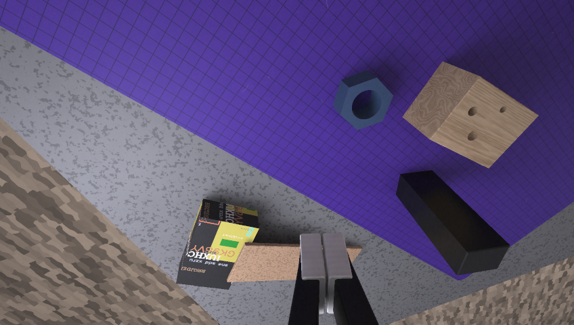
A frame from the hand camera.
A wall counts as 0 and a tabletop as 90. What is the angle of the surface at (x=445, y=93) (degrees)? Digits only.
0

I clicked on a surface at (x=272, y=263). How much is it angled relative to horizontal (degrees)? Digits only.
10

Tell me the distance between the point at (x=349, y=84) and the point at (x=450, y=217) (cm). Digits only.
14.1

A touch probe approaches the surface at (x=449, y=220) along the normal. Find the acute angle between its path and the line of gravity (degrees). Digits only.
90

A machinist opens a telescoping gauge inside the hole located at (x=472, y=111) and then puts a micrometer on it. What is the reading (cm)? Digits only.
0.8

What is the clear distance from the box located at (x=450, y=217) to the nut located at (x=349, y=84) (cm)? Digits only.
8.2

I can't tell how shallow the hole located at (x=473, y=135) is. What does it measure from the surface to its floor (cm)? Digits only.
0.5

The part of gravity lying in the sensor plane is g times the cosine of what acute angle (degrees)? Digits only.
57

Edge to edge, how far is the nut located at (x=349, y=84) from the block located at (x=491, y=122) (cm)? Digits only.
3.0

